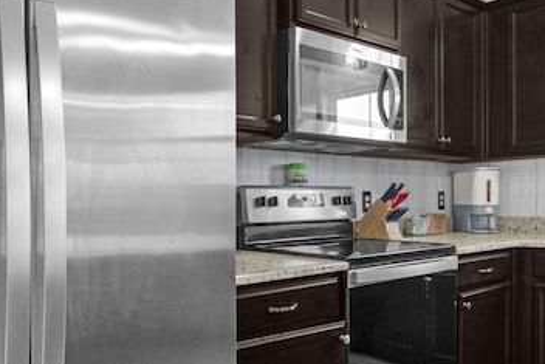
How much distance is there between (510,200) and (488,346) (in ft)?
4.13

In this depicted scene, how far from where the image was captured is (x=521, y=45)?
337 cm

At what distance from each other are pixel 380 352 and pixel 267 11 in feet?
4.72

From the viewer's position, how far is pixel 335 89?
232cm

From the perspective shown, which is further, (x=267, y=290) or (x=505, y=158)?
(x=505, y=158)

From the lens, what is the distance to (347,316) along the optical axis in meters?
1.90

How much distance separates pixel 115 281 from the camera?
44.6 inches

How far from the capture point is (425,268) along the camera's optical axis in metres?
2.25

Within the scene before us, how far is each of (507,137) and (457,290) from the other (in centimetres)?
133

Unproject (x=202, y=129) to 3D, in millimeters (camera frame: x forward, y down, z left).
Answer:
(1328, -135, 184)

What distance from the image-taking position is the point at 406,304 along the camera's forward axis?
7.24 feet

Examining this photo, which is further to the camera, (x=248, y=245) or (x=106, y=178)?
(x=248, y=245)

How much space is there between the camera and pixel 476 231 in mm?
3480

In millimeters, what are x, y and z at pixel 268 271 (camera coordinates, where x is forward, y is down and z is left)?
(1631, 284, 15)

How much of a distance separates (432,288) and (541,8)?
1.99 m

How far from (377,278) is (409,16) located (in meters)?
1.60

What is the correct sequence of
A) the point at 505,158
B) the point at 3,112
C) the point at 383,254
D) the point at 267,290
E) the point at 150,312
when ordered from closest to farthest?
the point at 3,112
the point at 150,312
the point at 267,290
the point at 383,254
the point at 505,158

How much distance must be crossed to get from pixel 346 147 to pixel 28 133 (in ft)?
6.01

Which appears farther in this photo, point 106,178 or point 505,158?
point 505,158

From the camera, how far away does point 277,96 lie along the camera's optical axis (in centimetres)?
216

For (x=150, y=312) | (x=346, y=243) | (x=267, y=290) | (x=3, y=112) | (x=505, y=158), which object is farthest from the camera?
(x=505, y=158)

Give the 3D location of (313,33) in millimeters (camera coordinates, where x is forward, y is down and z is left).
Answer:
(2209, -619, -166)

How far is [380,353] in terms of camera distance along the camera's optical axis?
2.08m
